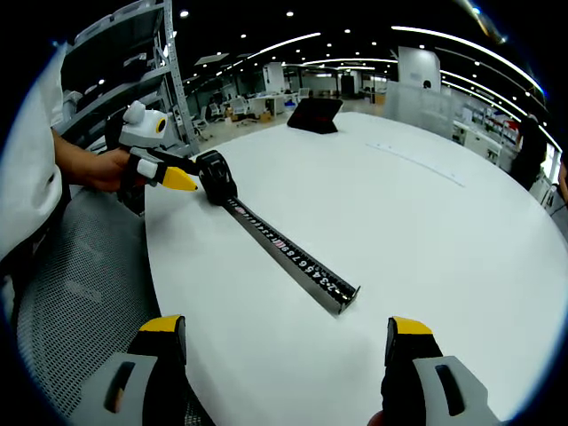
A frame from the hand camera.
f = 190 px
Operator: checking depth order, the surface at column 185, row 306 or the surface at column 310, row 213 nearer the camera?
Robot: The surface at column 185, row 306.
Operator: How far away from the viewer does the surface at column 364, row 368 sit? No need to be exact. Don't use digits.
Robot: Four inches.
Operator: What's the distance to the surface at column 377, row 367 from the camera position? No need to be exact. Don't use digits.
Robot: Four inches.
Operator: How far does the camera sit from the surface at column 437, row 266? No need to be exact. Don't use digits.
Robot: Six inches.
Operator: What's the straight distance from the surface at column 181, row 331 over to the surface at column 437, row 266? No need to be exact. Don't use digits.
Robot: Ten inches.
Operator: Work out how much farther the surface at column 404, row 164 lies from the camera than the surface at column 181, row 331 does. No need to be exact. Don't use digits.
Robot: Ten inches.
